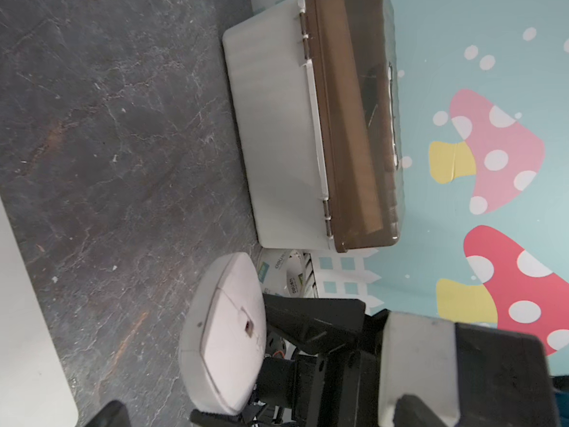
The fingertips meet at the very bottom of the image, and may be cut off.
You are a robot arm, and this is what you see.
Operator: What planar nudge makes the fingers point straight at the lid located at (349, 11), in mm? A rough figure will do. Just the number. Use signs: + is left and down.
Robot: (-108, -137)
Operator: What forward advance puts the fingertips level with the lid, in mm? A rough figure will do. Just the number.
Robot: 395
